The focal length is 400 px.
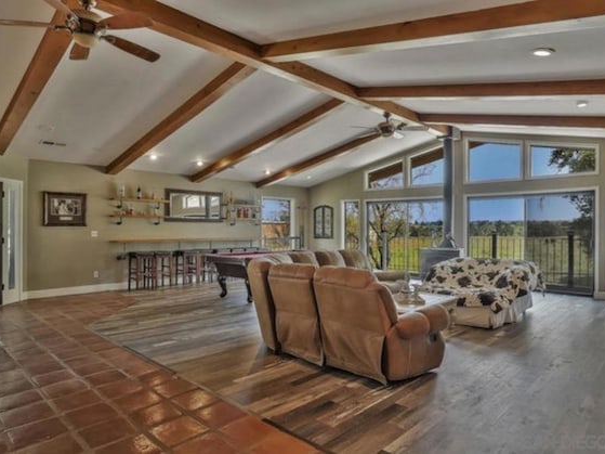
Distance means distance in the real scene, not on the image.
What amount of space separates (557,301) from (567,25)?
18.6 ft

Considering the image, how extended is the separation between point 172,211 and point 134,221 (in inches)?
35.4

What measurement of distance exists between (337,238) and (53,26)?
968 centimetres

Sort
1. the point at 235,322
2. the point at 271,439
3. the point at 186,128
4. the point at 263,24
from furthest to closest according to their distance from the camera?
1. the point at 186,128
2. the point at 235,322
3. the point at 263,24
4. the point at 271,439

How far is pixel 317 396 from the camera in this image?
3196mm

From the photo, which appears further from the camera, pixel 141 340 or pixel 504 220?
pixel 504 220

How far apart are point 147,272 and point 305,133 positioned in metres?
4.50

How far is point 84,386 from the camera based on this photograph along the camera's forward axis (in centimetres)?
342

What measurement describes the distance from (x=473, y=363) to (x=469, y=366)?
4.7 inches

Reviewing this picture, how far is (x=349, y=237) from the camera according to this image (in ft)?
39.3

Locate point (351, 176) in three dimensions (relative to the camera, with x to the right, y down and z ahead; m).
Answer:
(1.43, -1.49, 11.75)

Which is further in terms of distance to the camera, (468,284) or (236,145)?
(236,145)

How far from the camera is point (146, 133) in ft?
23.2

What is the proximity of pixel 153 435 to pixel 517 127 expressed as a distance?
701cm

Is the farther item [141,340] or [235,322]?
[235,322]

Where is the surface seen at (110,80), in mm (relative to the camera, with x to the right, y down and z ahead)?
(-2466, -1882, 5217)

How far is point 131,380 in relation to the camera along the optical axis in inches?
139

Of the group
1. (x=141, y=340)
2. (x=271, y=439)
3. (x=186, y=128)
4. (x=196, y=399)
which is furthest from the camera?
(x=186, y=128)

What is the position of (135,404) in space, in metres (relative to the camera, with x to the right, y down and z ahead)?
(-1.26, 1.34, 3.07)

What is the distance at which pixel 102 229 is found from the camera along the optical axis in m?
8.39

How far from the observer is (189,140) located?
767 cm

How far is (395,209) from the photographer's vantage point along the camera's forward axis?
10955mm

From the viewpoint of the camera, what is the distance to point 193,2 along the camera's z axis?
361 cm
